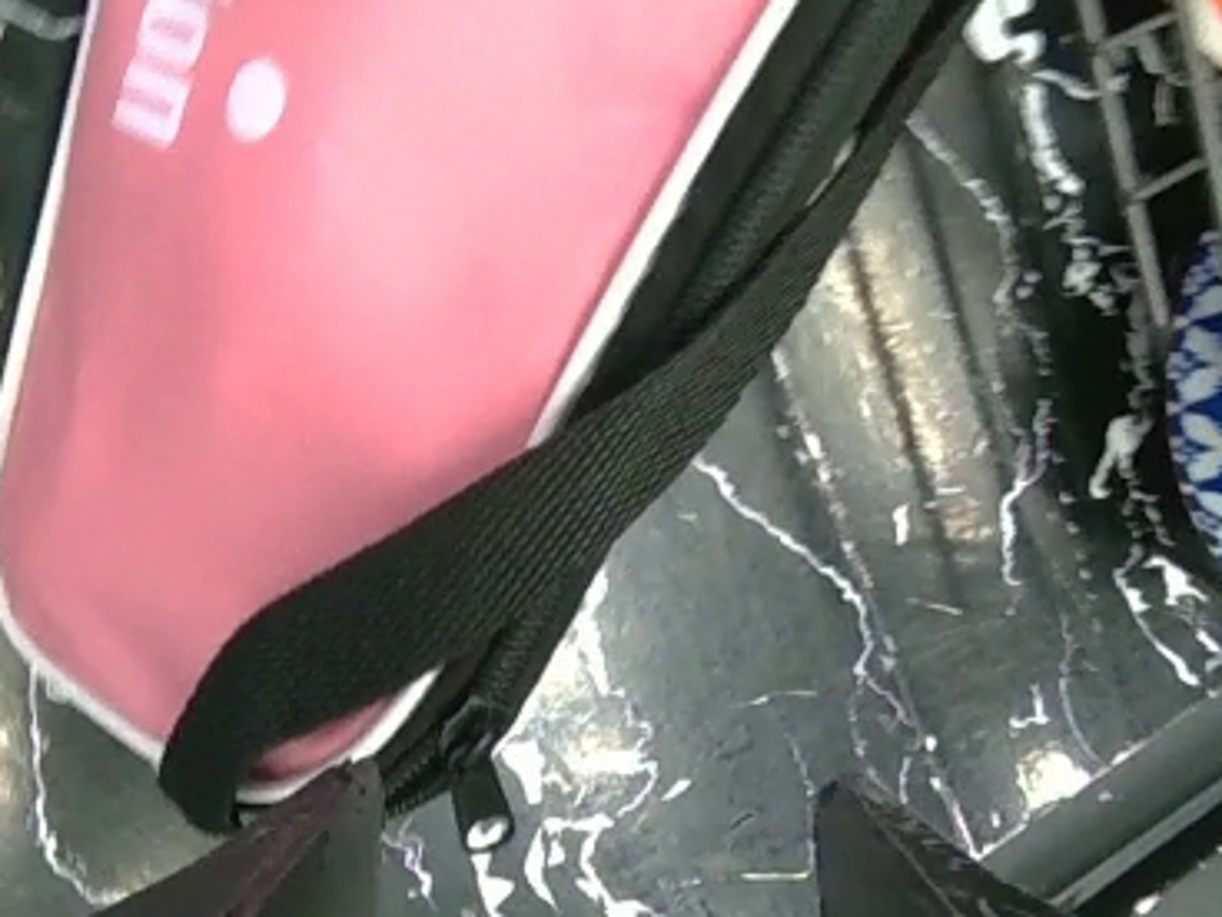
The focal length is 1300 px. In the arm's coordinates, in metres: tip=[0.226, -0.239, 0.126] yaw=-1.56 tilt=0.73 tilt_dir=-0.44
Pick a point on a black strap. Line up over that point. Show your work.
Black strap: at (420, 599)
Going straight down, the gripper lands at: (485, 693)
Offset right in the picture ≈ -0.013 m
Offset up in the picture ≈ 0.018 m
Picture right, in the arm's axes = (cos(yaw), sin(yaw)) = (cos(-1.56), sin(-1.56)) = (0.011, -1.000)
Picture up, in the arm's axes = (-sin(yaw), cos(yaw)) = (1.000, 0.011)
Move = offset right · picture right + offset up · picture up = -0.013 · (0.011, -1.000) + 0.018 · (1.000, 0.011) = (0.018, 0.013) m
Goal = tip + move = (0.226, -0.239) + (0.018, 0.013) = (0.244, -0.226) m
Distance to move = √(0.018² + 0.013²) = 0.022 m
Lined up before moving (within 0.02 m)? 0.022 ≥ 0.02, so no
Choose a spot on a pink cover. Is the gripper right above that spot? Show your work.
Pink cover: at (413, 71)
Going straight down, the gripper lands at: (485, 693)
Offset right in the picture ≈ -0.012 m
Offset up in the picture ≈ 0.083 m
Picture right, in the arm's axes = (cos(yaw), sin(yaw)) = (cos(-1.56), sin(-1.56)) = (0.011, -1.000)
Picture up, in the arm's axes = (-sin(yaw), cos(yaw)) = (1.000, 0.011)
Move = offset right · picture right + offset up · picture up = -0.012 · (0.011, -1.000) + 0.083 · (1.000, 0.011) = (0.083, 0.013) m
Goal = tip + move = (0.226, -0.239) + (0.083, 0.013) = (0.309, -0.226) m
Distance to move = √(0.083² + 0.013²) = 0.084 m
Lined up (within 0.02 m)? 0.084 ≥ 0.02, so no
